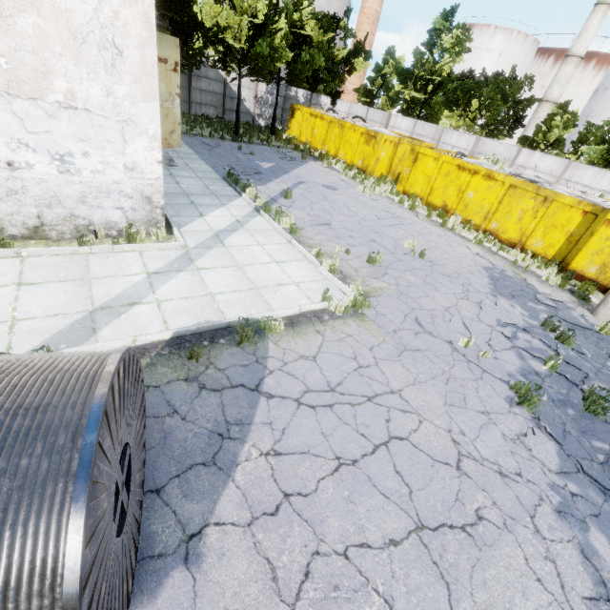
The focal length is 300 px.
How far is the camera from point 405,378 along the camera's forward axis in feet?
17.8

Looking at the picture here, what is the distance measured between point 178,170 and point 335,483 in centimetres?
1297

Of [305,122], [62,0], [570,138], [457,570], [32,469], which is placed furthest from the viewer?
[570,138]

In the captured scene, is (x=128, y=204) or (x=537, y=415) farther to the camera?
(x=128, y=204)

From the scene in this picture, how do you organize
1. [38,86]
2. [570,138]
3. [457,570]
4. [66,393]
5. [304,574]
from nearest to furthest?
[66,393] → [304,574] → [457,570] → [38,86] → [570,138]

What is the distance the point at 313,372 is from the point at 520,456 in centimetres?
336

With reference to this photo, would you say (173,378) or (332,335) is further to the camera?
(332,335)

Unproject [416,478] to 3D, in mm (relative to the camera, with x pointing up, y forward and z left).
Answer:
(-2253, 3951, -1438)

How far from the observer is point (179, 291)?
606cm

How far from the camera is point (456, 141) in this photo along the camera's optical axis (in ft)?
71.7

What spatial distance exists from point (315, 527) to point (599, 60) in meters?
102

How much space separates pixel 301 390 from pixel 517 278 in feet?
32.4

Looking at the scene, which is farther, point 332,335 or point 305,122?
point 305,122

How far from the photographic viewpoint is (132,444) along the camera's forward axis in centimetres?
259

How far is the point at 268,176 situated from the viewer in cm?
1476

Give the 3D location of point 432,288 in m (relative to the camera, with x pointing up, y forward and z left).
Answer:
(0.47, 8.64, -3.60)

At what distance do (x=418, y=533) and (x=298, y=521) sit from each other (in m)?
1.39

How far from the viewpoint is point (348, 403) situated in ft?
15.4

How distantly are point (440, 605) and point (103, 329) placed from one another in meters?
5.52

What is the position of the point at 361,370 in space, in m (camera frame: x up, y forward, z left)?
(-1.15, 5.36, -1.00)

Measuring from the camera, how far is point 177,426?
3836mm

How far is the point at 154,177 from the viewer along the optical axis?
6.86 m

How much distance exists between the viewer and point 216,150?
17.1m
